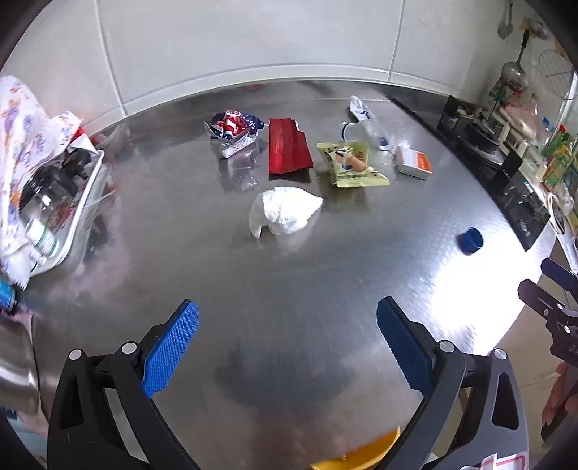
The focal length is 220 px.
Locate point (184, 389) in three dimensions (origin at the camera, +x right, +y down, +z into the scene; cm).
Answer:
(-8.4, 12.4, 13.4)

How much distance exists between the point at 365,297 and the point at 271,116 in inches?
13.18

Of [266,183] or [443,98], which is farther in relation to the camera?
[443,98]

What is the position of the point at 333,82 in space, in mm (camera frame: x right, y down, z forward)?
(99, -330, 382)

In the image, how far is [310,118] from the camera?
0.353 metres

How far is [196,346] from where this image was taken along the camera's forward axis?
0.156 m

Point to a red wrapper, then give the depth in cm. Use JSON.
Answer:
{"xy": [289, 146], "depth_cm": 27.9}

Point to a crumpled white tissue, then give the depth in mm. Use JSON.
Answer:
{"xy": [284, 213], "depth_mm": 186}

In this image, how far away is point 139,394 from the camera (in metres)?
0.042

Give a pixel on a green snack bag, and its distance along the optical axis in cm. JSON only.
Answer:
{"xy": [352, 165], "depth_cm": 21.7}

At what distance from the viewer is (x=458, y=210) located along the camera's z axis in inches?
9.56

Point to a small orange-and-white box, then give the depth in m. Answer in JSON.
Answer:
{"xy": [414, 163], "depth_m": 0.267}

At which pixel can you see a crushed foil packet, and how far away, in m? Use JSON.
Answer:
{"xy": [233, 132], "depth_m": 0.242}

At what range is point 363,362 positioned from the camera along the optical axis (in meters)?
0.151

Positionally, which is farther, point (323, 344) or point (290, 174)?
point (290, 174)

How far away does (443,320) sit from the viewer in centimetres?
16.6

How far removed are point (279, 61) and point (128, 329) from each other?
47.6 cm

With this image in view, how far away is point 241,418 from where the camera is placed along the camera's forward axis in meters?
0.126

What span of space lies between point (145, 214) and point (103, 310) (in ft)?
0.413

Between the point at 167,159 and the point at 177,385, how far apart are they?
0.302 metres

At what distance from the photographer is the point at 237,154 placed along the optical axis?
0.951 ft

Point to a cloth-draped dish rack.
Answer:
(47, 188)

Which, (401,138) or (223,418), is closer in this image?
(223,418)
